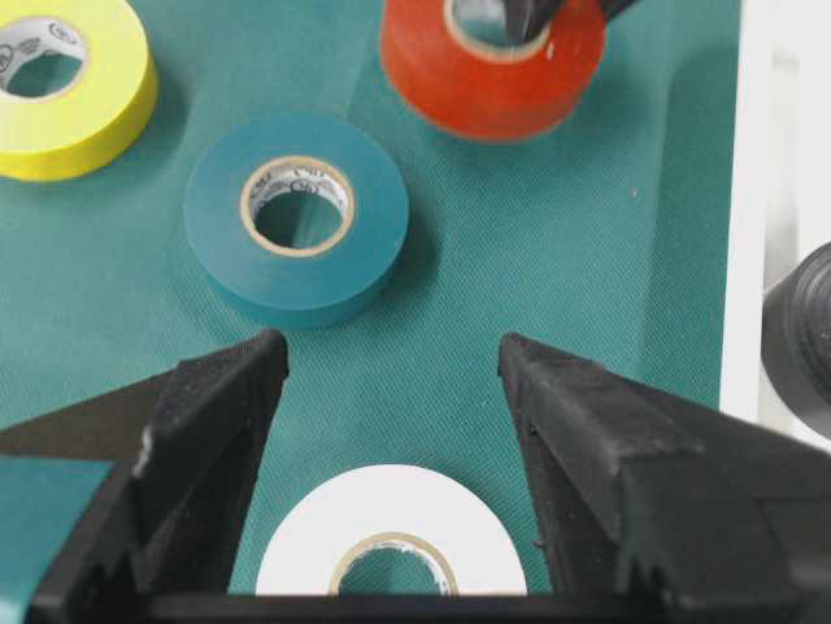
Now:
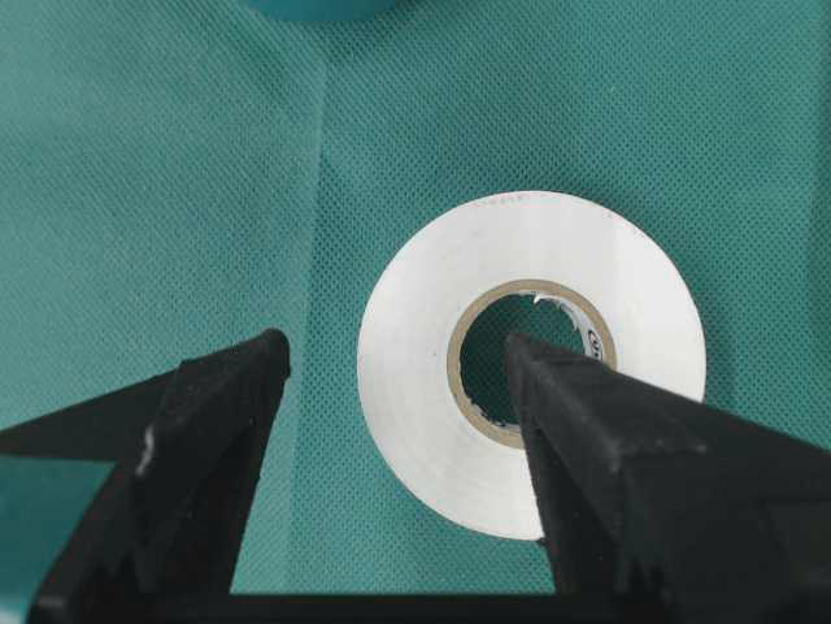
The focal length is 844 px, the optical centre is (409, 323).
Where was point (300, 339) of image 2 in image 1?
hidden
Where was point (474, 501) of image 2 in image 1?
out of view
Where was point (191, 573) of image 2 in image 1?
on the gripper
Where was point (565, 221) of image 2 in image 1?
[433, 492]
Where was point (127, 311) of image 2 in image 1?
hidden
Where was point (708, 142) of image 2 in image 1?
hidden
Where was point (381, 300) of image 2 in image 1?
[286, 532]
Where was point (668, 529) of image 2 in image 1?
on the gripper
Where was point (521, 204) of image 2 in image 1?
[402, 475]
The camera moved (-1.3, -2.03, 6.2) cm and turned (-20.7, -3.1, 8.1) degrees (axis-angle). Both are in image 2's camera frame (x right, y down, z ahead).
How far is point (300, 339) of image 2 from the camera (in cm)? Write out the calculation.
In image 1: hidden, so can't triangulate
Depth ≈ 19.8 cm
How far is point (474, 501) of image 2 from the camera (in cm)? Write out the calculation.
In image 1: out of view, so can't triangulate
Depth ≈ 17.9 cm
